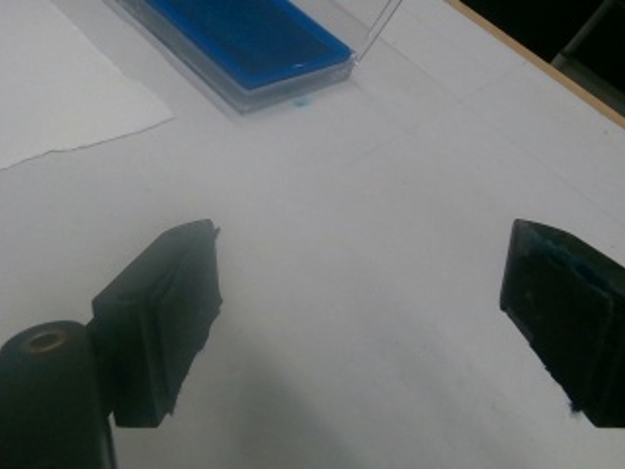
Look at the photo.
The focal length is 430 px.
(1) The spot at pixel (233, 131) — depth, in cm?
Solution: Around 19.7 cm.
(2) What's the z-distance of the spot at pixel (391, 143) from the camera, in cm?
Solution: It's about 23.1 cm away.
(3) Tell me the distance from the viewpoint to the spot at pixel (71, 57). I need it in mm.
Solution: 193 mm.
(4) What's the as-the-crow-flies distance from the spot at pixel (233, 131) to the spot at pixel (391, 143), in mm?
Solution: That's roughly 87 mm.
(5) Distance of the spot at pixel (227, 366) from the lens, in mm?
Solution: Roughly 130 mm.
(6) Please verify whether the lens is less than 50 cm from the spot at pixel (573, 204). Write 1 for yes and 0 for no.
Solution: 1
